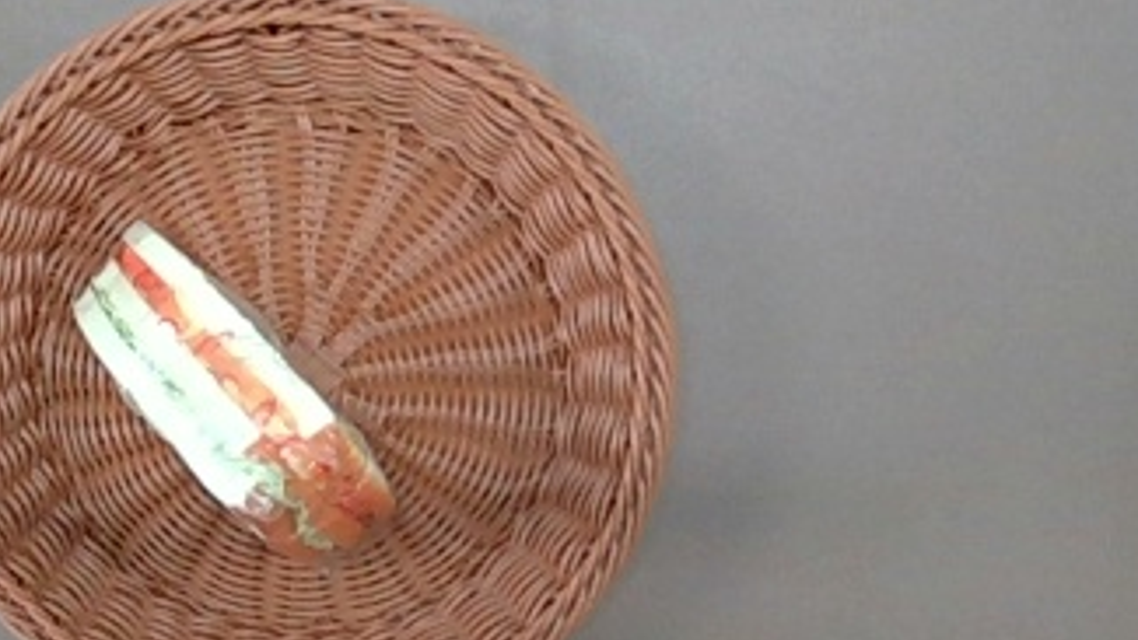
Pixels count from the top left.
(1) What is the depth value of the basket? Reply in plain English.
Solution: The basket sits about 54.4 cm away.
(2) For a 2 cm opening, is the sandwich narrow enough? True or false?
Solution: False.
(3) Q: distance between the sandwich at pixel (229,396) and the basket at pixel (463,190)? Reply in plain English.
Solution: It comes to 14.4 cm.
